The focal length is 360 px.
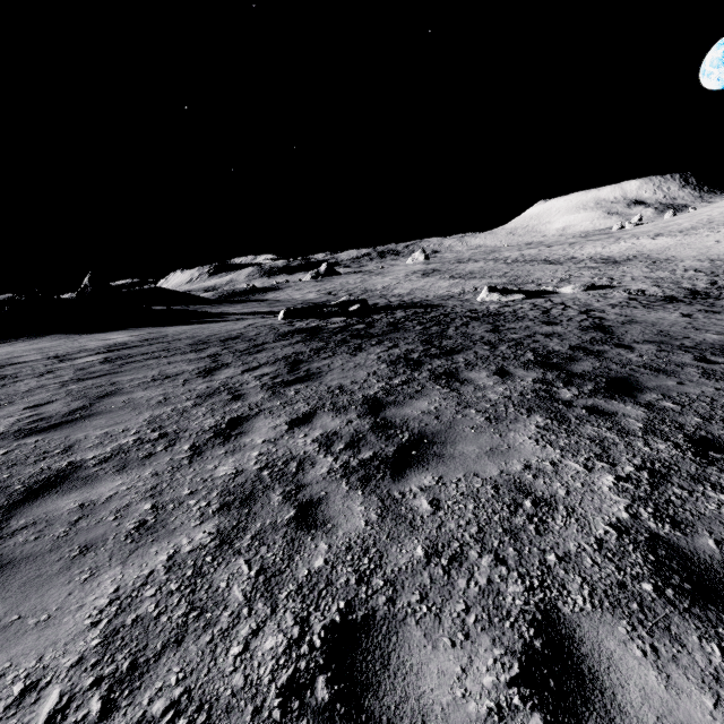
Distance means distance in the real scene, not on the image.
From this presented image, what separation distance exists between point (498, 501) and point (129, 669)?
2.75 meters

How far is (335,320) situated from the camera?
63.6 feet

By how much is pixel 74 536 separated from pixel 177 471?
3.64 ft

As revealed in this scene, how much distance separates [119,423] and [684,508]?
23.2 feet

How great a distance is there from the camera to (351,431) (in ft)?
15.9

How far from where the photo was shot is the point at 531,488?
10.8 ft

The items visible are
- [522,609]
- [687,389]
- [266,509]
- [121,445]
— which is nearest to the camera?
[522,609]

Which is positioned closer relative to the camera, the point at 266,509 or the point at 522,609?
the point at 522,609

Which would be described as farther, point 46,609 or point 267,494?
point 267,494

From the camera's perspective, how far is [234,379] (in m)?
8.12

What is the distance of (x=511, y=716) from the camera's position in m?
1.61

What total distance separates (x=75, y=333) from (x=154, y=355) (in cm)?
1303

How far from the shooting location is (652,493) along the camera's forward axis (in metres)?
3.03

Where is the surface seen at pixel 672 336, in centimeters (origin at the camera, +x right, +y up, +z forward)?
(852, 70, 994)

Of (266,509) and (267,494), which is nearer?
(266,509)

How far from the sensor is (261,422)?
17.8ft

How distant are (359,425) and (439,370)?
3.23 m

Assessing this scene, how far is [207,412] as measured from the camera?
238 inches

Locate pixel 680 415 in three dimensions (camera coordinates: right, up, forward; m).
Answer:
(4.01, -0.68, 4.56)

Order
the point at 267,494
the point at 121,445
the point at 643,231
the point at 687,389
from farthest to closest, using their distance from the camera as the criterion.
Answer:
1. the point at 643,231
2. the point at 687,389
3. the point at 121,445
4. the point at 267,494

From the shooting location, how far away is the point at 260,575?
2.53m

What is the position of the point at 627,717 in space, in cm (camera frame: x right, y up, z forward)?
(115, -154, 157)

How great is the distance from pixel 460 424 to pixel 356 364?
4.20 m
